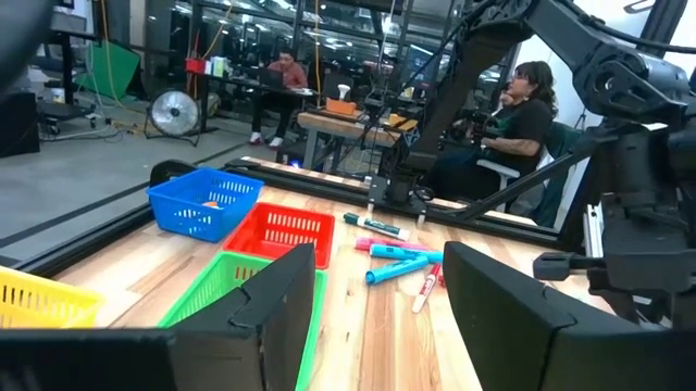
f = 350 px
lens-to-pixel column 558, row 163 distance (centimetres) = 67
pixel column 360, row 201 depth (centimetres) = 74
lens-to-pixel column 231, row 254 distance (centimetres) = 35
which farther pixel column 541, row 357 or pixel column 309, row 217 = pixel column 309, row 217
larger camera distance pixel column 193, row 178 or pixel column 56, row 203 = pixel column 56, row 203
